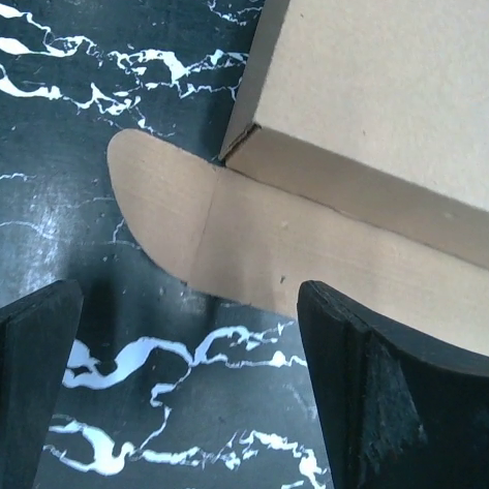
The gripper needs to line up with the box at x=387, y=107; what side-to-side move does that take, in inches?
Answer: 2.8 inches right
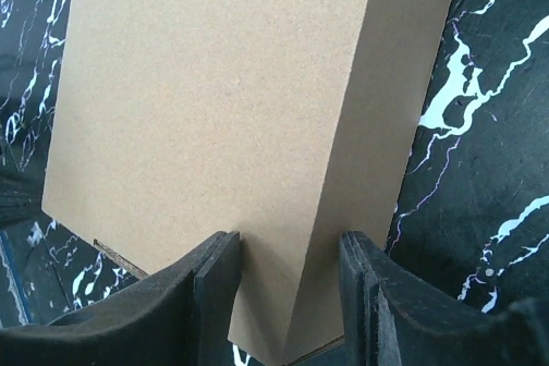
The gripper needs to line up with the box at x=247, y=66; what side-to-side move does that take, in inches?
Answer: 0.5 inches left
